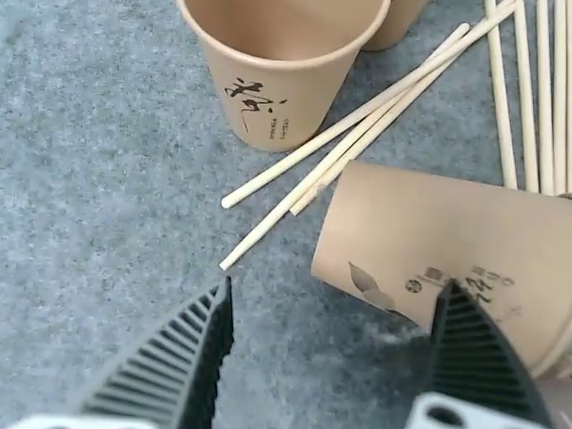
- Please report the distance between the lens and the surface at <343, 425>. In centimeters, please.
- 18.3 centimeters.
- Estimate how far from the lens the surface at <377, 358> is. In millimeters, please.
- 190 millimeters.
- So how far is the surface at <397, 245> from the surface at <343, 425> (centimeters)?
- 8.4 centimeters.
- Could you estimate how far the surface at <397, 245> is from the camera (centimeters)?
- 15.1 centimeters.
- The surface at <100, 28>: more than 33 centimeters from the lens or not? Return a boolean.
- False
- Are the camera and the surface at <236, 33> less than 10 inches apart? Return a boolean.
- True
